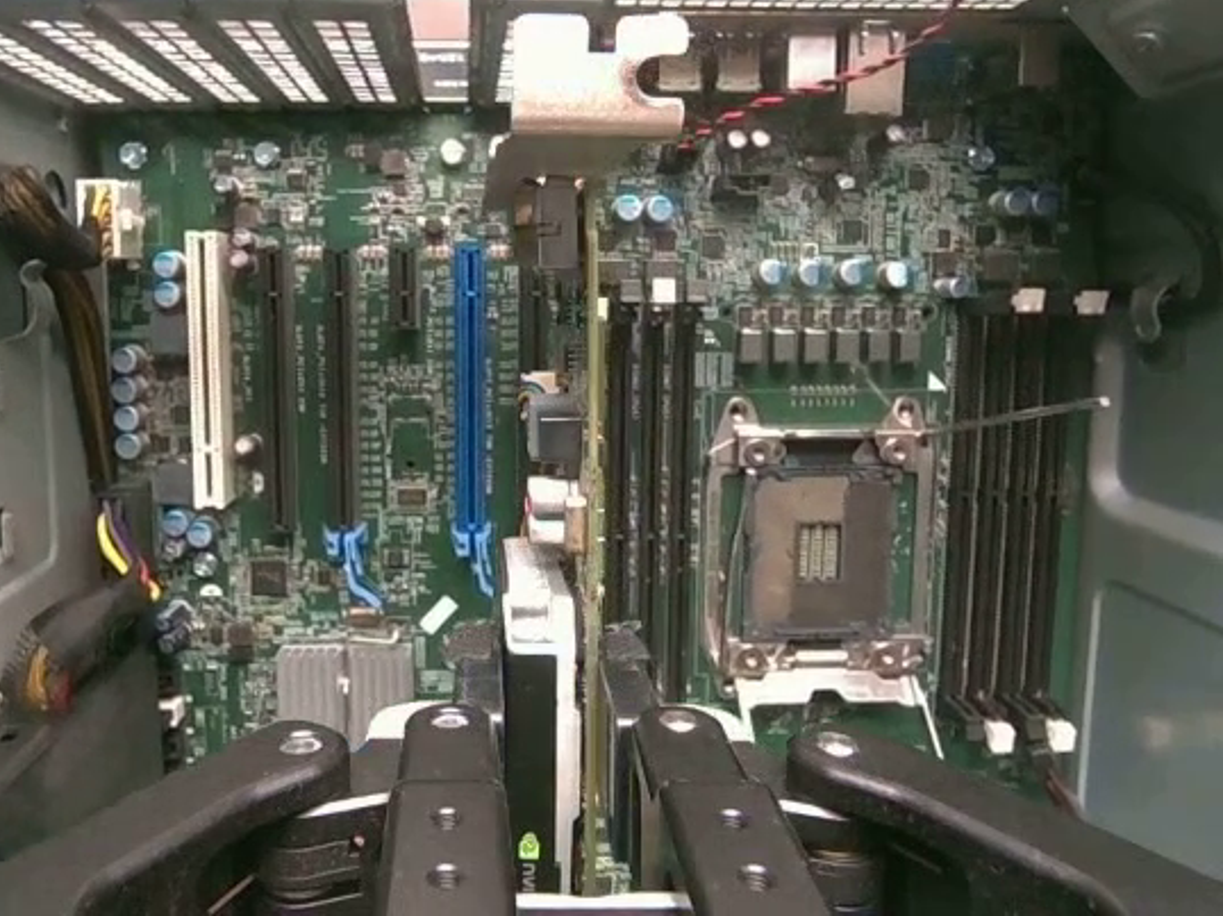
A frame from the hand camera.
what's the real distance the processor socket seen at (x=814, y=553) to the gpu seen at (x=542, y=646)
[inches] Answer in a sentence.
The distance separating the processor socket seen at (x=814, y=553) and the gpu seen at (x=542, y=646) is roughly 7.8 inches.
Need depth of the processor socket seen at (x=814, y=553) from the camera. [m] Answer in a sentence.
In this image, the depth of the processor socket seen at (x=814, y=553) is roughly 0.298 metres.
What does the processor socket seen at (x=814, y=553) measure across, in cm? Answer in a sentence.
Side to side, the width of the processor socket seen at (x=814, y=553) is about 7.8 centimetres.
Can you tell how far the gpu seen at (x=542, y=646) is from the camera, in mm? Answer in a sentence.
The distance between the lens and the gpu seen at (x=542, y=646) is 129 millimetres.
